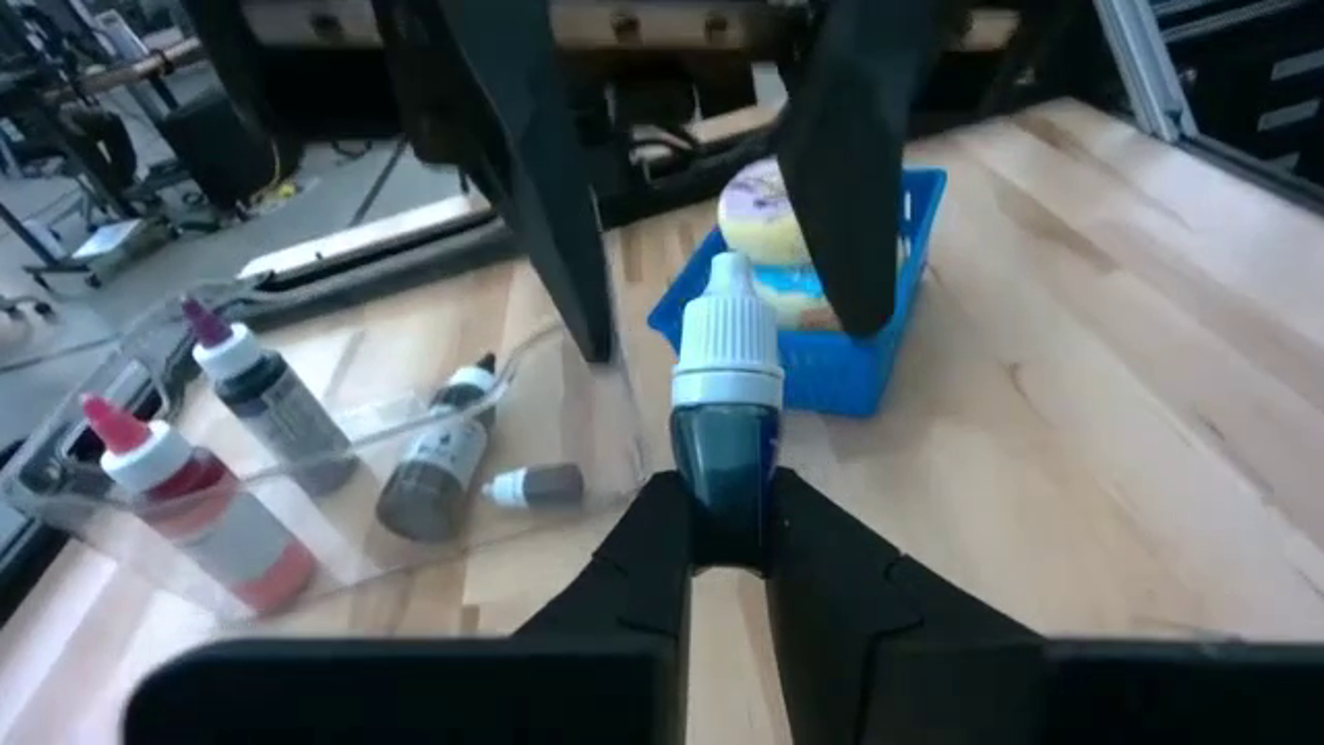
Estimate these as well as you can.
physical length of the small blue dropper bottle at [729, 375] (millimeters): 48
the small blue dropper bottle at [729, 375] camera depth (millimeters): 95
object width the small blue dropper bottle at [729, 375] (millimeters): 15
the basket at [838, 365] distance from lens (millimeters): 290
distance the small blue dropper bottle at [729, 375] to the basket at [838, 365] (millimeters): 206
